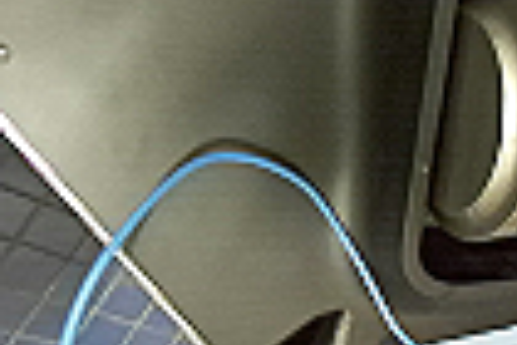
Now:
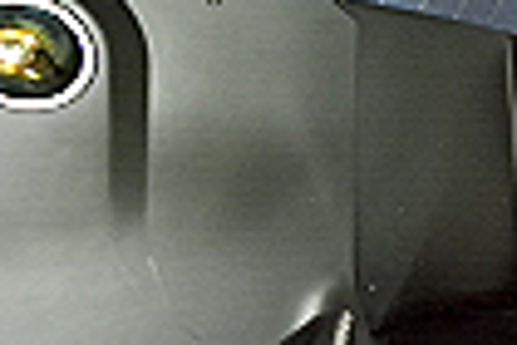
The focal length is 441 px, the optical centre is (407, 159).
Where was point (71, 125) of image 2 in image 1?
out of view
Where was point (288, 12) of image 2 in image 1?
out of view
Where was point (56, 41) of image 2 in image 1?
out of view
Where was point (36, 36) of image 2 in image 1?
out of view
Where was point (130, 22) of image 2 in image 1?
out of view
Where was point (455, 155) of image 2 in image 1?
out of view
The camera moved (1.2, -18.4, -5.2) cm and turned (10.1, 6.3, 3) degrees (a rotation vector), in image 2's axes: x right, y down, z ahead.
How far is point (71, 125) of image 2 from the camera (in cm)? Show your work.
In image 1: out of view, so can't triangulate
Depth: about 21.9 cm
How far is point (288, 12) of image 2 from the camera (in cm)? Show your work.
In image 1: out of view, so can't triangulate
Depth: about 28.3 cm
